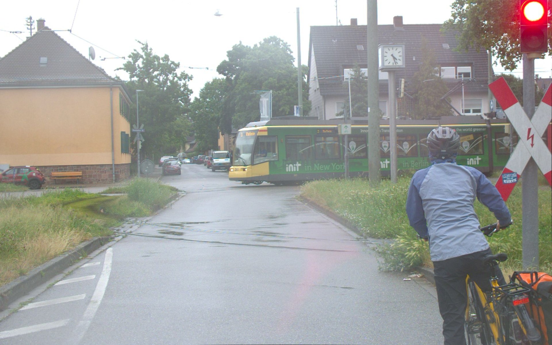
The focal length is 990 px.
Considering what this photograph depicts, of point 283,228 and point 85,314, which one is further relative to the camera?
point 283,228

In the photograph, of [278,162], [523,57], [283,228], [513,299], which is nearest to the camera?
[513,299]

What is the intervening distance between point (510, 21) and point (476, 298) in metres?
32.4

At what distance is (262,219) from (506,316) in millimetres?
17289

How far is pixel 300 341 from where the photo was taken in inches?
317

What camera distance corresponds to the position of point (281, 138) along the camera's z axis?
49065 millimetres

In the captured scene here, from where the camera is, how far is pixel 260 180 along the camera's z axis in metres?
48.9

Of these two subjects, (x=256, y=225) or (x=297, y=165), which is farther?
(x=297, y=165)

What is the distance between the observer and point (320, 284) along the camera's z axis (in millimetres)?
11198

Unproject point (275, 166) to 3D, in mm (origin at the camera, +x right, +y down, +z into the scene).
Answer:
(57, -133, 48659)

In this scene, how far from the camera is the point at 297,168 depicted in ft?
161

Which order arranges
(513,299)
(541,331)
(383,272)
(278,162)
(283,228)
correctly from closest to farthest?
(541,331), (513,299), (383,272), (283,228), (278,162)

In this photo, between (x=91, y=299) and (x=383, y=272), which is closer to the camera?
(x=91, y=299)

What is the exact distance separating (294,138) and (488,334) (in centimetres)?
4310

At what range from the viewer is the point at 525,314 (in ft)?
17.6

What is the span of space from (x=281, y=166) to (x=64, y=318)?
39873 mm

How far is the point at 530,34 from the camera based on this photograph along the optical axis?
3780 cm

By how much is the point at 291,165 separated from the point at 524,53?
50.1 feet

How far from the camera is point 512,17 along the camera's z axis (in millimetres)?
34829

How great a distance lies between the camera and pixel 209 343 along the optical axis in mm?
8013

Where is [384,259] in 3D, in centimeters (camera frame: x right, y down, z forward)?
(137, 112, 1228)

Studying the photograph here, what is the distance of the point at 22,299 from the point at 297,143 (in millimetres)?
39360

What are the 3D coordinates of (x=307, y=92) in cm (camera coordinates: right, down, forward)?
(233, -538, 6970)
